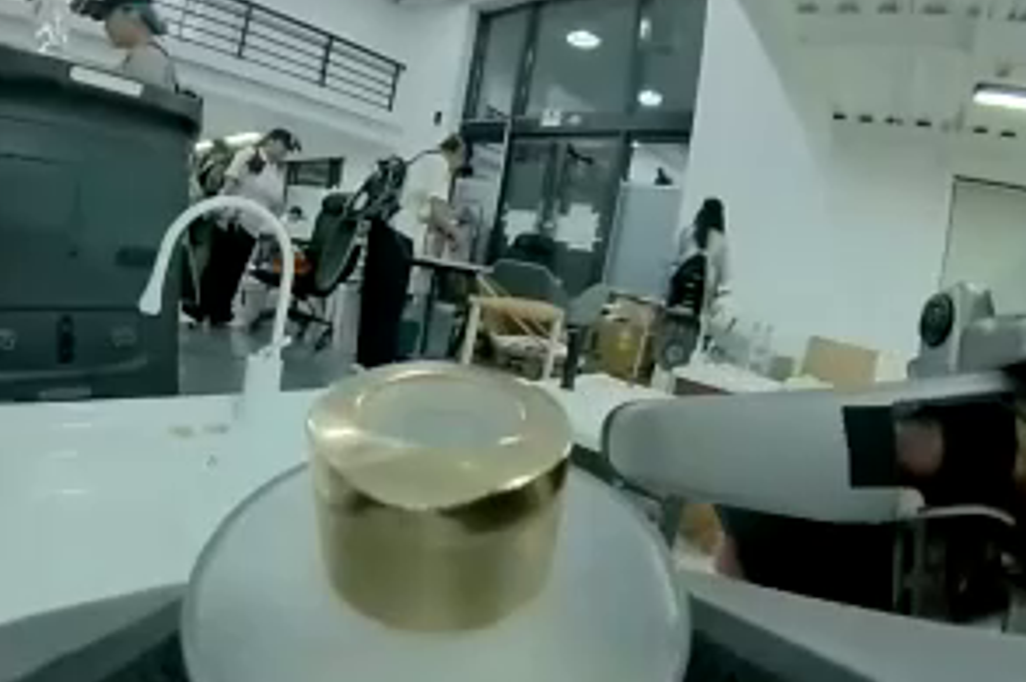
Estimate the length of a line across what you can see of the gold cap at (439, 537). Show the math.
True size ≈ 4.2 cm
Opposite edges: (439, 365), (439, 631)
Size in pixels = 631 - 365 = 266 px
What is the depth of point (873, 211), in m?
3.725
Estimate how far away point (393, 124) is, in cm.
758.2
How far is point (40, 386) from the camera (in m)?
0.819
